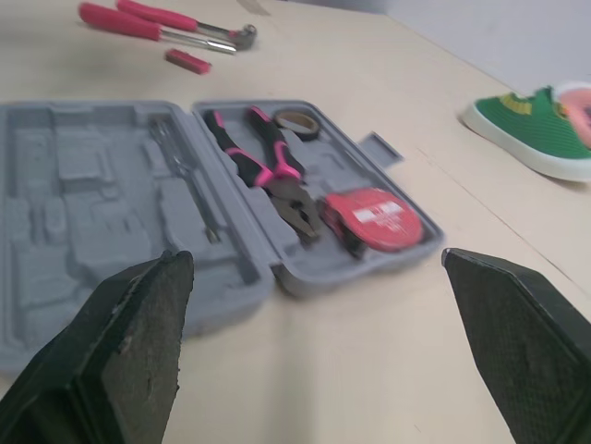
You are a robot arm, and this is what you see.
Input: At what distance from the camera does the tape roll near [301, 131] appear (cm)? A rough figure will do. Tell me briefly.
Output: From the lens, the tape roll near [301, 131] is about 32 centimeters away.
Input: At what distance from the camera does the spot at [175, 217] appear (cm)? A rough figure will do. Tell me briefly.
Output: From the lens, the spot at [175, 217] is about 20 centimeters away.
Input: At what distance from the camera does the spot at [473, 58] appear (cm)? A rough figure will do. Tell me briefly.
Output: From the lens, the spot at [473, 58] is about 72 centimeters away.
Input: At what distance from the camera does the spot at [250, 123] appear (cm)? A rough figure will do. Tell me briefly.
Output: From the lens, the spot at [250, 123] is about 31 centimeters away.
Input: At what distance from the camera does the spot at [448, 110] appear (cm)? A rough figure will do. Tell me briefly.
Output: From the lens, the spot at [448, 110] is about 50 centimeters away.
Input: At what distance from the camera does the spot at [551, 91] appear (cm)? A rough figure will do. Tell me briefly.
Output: From the lens, the spot at [551, 91] is about 42 centimeters away.
